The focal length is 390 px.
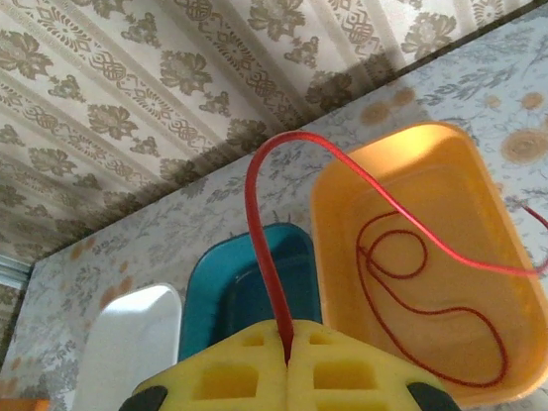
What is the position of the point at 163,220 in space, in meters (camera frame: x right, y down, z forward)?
(-0.183, 0.024, 0.645)

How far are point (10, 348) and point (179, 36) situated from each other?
661 millimetres

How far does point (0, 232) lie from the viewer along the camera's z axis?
2.490 ft

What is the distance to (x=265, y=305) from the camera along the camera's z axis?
44.9 centimetres

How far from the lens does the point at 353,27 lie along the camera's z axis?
45.7cm

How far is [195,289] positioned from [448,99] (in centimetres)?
36.4

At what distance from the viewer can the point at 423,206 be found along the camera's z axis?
15.53 inches

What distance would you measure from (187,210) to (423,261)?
381mm

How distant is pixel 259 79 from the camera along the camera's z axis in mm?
510

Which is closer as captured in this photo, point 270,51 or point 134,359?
point 270,51

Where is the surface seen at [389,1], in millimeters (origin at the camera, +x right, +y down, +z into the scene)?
(134, -235, 434)

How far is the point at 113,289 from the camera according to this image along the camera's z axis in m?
0.634

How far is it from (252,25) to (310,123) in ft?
0.524

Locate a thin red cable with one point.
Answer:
(253, 209)

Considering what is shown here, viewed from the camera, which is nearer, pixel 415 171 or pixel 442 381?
pixel 442 381

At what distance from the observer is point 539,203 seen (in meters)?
0.339

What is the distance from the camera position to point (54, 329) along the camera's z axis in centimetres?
67.6

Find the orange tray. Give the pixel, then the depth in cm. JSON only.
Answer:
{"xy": [387, 147], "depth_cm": 39.0}
